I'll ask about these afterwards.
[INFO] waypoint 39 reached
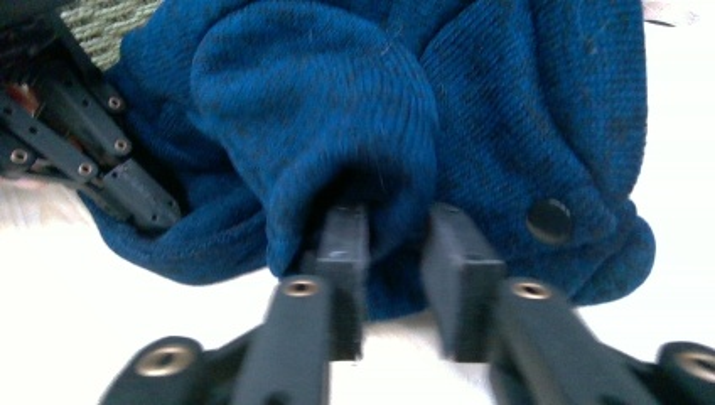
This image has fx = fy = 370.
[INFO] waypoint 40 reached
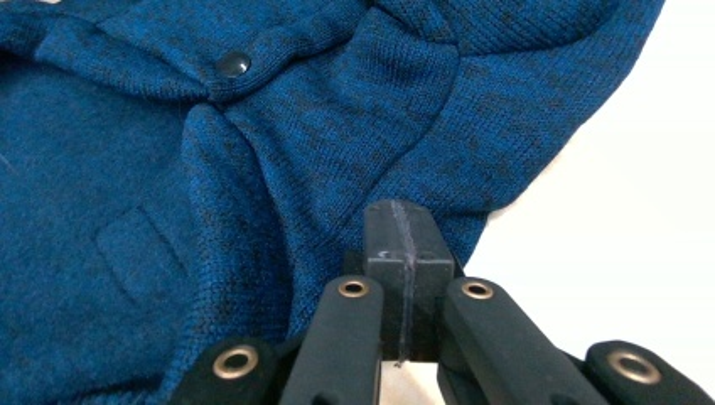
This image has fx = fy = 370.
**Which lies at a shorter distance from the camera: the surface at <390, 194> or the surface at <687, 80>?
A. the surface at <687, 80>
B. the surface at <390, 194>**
B. the surface at <390, 194>

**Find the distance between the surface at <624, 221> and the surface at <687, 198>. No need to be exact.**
2 cm.

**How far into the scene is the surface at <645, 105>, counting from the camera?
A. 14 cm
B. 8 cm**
A. 14 cm

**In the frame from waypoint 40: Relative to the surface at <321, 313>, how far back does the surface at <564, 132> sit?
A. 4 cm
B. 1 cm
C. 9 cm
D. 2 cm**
A. 4 cm

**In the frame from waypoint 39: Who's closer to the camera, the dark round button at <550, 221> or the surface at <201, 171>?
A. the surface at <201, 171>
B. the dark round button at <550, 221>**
B. the dark round button at <550, 221>

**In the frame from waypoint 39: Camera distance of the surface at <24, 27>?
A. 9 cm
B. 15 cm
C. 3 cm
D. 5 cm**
B. 15 cm

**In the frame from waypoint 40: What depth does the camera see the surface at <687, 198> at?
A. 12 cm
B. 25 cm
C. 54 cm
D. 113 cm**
A. 12 cm

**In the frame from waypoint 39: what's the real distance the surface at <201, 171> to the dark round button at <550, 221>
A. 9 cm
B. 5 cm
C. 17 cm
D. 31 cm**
C. 17 cm

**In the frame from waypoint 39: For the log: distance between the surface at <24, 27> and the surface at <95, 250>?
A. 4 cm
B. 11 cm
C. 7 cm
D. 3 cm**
B. 11 cm

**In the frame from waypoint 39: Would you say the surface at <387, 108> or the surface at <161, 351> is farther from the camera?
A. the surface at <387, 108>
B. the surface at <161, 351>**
A. the surface at <387, 108>

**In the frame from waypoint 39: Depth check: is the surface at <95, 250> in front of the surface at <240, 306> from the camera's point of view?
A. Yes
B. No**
B. No

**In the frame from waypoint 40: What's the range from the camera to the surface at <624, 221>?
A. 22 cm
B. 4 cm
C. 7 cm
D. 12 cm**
D. 12 cm

